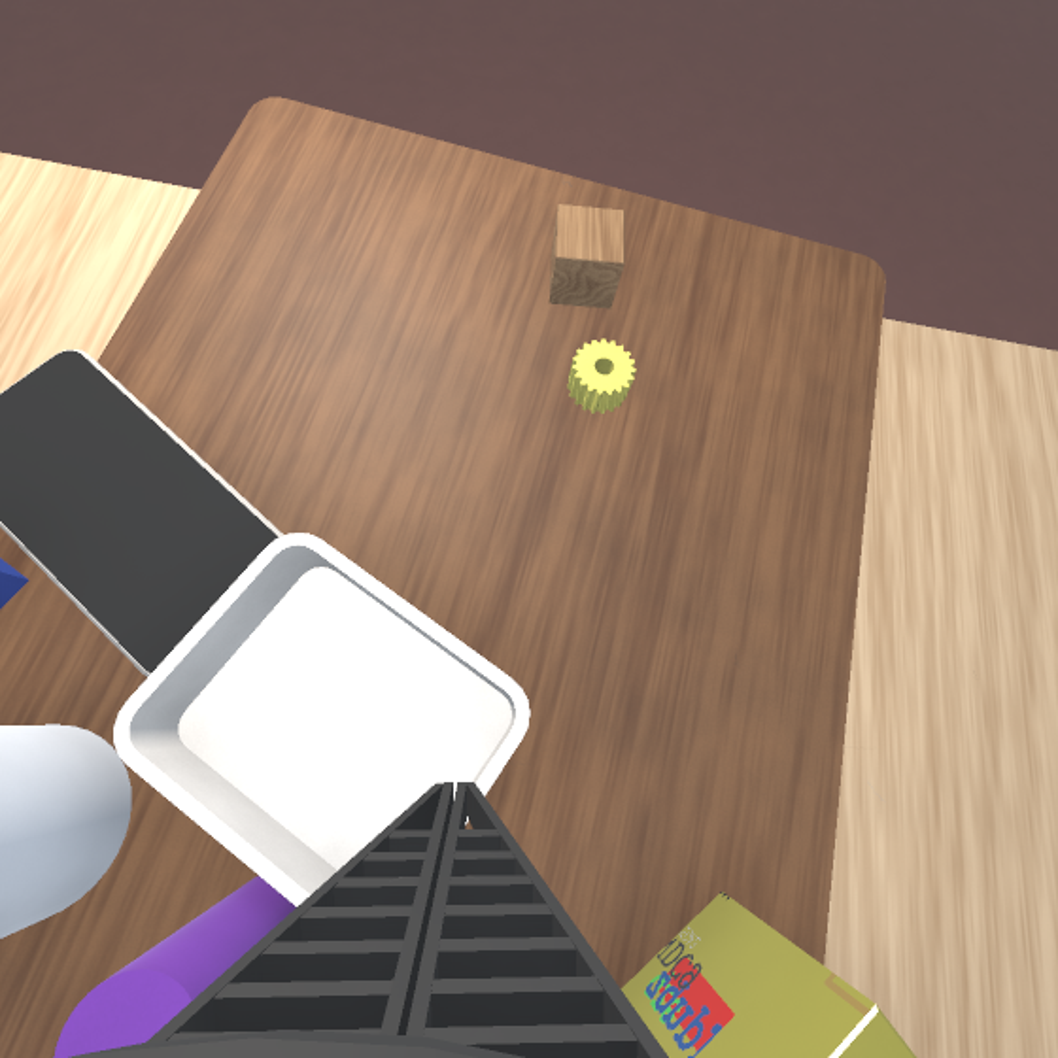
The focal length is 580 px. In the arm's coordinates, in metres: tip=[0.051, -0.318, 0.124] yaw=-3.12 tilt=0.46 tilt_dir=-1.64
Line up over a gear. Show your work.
Gear: pixel (601, 386)
Where the gripper would land: (472, 753)
Offset right in the picture: about 0.056 m
Offset up in the picture: about 0.160 m
Picture right, in the arm's axes = (cos(yaw), sin(yaw)) = (cos(-3.12), sin(-3.12)) = (-1.000, -0.022)
Picture up, in the arm's axes = (-sin(yaw), cos(yaw)) = (0.022, -1.000)
Move = offset right * picture right + offset up * picture up = 0.056 * (-1.000, -0.022) + 0.160 * (0.022, -1.000) = (-0.052, -0.161) m
Goal = tip + move = (0.051, -0.318) + (-0.052, -0.161) = (-0.001, -0.479) m
Length of the move = sqrt((-0.052)^2 + (-0.161)^2) = 0.169 m
Lined up to begin with (within 0.02 m)? 0.169 >= 0.02, so no
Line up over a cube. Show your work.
Cube: pixel (586, 255)
Where the gripper would land: (472, 753)
Offset right in the picture: about 0.049 m
Offset up in the picture: about 0.221 m
Picture right, in the arm's axes = (cos(yaw), sin(yaw)) = (cos(-3.12), sin(-3.12)) = (-1.000, -0.022)
Picture up, in the arm's axes = (-sin(yaw), cos(yaw)) = (0.022, -1.000)
Move = offset right * picture right + offset up * picture up = 0.049 * (-1.000, -0.022) + 0.221 * (0.022, -1.000) = (-0.044, -0.222) m
Goal = tip + move = (0.051, -0.318) + (-0.044, -0.222) = (0.007, -0.540) m
Length of the move = sqrt((-0.044)^2 + (-0.222)^2) = 0.226 m
Lined up to begin with (within 0.02 m)? 0.226 >= 0.02, so no
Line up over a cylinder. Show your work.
Cylinder: pixel (172, 972)
Where the gripper would land: (472, 753)
Offset right in the picture: about -0.066 m
Offset up in the picture: about -0.042 m
Picture right, in the arm's axes = (cos(yaw), sin(yaw)) = (cos(-3.12), sin(-3.12)) = (-1.000, -0.022)
Picture up, in the arm's axes = (-sin(yaw), cos(yaw)) = (0.022, -1.000)
Move = offset right * picture right + offset up * picture up = -0.066 * (-1.000, -0.022) + (-0.042) * (0.022, -1.000) = (0.065, 0.043) m
Goal = tip + move = (0.051, -0.318) + (0.065, 0.043) = (0.116, -0.275) m
Length of the move = sqrt(0.065^2 + 0.043^2) = 0.078 m
Lined up to begin with (within 0.02 m)? 0.078 >= 0.02, so no
